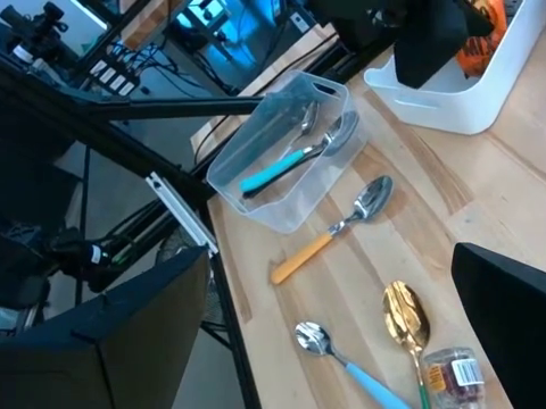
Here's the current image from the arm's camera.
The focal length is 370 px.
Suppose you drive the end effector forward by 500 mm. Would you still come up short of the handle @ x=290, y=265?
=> no
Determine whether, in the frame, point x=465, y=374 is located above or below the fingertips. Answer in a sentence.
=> In the frame, point x=465, y=374 is below the fingertips.
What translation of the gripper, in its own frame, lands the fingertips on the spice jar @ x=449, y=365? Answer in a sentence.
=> Go 102 mm right, 164 mm down and 128 mm forward.
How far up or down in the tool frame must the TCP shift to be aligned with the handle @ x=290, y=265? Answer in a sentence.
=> The up/down move of the end effector in its own frame that lines it up with the handle @ x=290, y=265 is 179 mm down.
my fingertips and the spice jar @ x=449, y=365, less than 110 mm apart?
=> no
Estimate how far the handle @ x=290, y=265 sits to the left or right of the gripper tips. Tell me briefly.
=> Just about 29 mm left.
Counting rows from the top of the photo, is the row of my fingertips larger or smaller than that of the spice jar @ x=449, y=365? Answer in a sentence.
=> The row number is smaller for the fingertips.
